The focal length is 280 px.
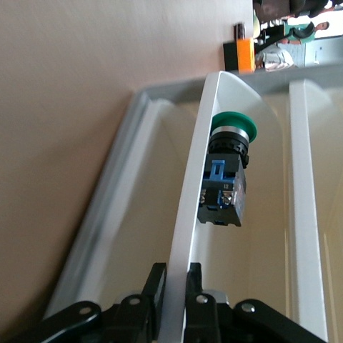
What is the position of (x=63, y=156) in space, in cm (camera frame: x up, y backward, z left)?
(1.0, -19.2, 7.2)

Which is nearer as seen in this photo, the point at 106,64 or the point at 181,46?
the point at 106,64

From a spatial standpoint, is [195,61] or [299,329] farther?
[195,61]

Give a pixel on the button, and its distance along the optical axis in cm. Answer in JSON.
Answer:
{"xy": [226, 179], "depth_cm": 18.4}

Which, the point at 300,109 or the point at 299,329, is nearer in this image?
the point at 299,329

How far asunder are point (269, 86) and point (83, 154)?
0.163m

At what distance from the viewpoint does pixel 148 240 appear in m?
0.232

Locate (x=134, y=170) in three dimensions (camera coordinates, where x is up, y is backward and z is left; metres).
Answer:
(0.001, -0.227, 0.030)

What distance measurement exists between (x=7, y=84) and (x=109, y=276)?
0.428 ft

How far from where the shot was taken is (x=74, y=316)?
108mm

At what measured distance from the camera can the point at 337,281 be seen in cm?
36.0

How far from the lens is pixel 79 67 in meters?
0.204

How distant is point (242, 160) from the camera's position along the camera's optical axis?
0.682 feet

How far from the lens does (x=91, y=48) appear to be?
21.7 cm

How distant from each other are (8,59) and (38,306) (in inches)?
5.61

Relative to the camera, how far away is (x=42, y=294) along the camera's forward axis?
175 millimetres

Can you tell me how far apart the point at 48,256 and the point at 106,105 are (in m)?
0.124

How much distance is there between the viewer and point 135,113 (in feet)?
0.846
